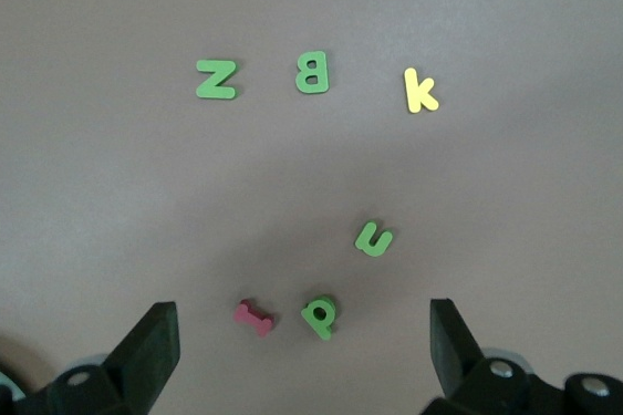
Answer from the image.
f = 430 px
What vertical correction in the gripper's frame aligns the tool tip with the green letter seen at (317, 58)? Up: 0.111 m
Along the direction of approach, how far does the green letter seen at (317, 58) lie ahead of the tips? Approximately 0.176 m
